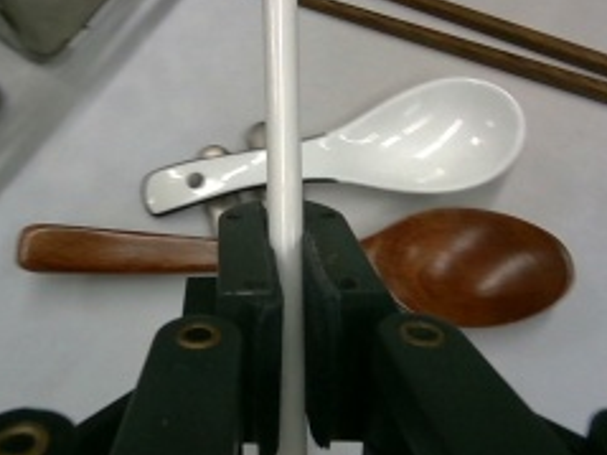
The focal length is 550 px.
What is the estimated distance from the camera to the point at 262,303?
7.9cm

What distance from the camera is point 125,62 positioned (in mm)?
210

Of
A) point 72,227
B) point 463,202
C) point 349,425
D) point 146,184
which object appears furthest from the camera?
point 463,202

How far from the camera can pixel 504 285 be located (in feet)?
0.620

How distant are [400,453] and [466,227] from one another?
0.435 feet

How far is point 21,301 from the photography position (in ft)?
0.593

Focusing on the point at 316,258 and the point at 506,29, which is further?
the point at 506,29

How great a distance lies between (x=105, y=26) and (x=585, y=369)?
21.9cm

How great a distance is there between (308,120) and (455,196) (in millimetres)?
62

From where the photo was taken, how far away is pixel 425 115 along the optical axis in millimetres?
207

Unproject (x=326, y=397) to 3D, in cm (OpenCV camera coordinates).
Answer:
(0.3, 2.5, 8.2)

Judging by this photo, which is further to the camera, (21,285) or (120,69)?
(120,69)

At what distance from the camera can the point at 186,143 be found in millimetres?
205

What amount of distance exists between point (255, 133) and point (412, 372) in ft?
0.493

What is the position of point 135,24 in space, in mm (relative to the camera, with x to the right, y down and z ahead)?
(-68, -83, 215)

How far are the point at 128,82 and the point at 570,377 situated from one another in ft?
0.630

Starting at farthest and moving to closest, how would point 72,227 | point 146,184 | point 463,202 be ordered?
point 463,202 > point 146,184 > point 72,227

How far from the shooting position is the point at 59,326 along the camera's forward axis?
7.11 inches

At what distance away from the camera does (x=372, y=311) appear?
80 mm

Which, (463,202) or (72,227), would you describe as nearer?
(72,227)

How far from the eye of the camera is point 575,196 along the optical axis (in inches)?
8.73

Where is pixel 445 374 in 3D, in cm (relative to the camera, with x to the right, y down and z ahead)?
(1.6, 1.7, 6.7)

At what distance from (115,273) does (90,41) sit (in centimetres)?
9.9
